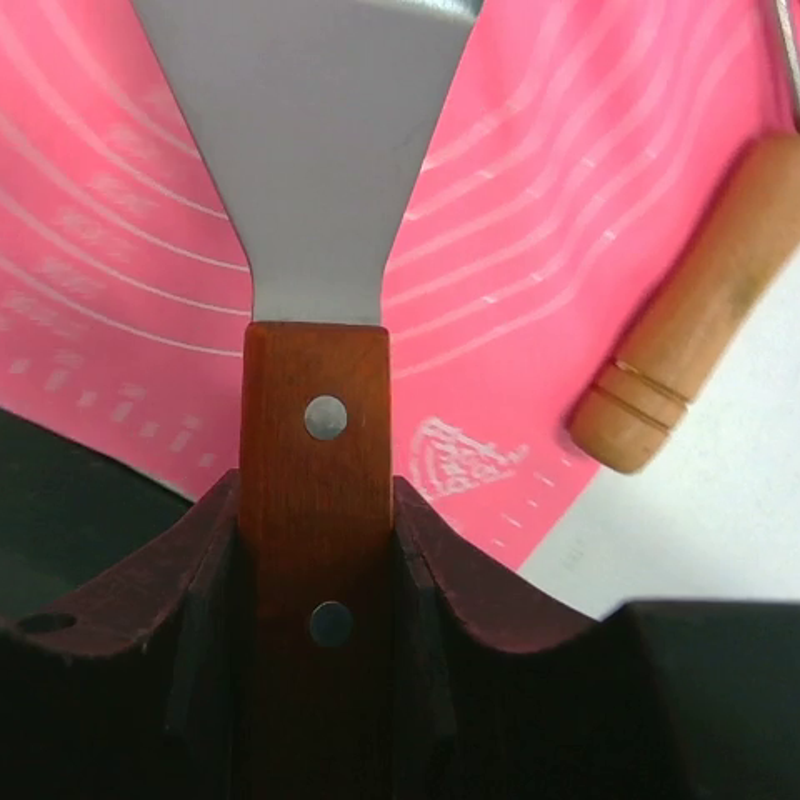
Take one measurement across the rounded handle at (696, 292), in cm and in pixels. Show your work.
True span ≈ 2.6 cm
Edge pixels: (671, 275), (741, 323)
Span in pixels = √((741 - 671)² + (323 - 275)²) = 85 px
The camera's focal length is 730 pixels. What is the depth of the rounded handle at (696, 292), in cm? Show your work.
Distance from the camera = focal length · true span / span in pixels = 730 · 2.6 / 85 = 22.3 cm
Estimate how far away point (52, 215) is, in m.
0.173
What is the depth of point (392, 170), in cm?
11.9
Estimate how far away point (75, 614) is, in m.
0.074
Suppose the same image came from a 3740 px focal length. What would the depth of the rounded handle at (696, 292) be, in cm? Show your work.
Distance from the camera = focal length · true span / span in pixels = 3740 · 2.6 / 85 = 114.4 cm
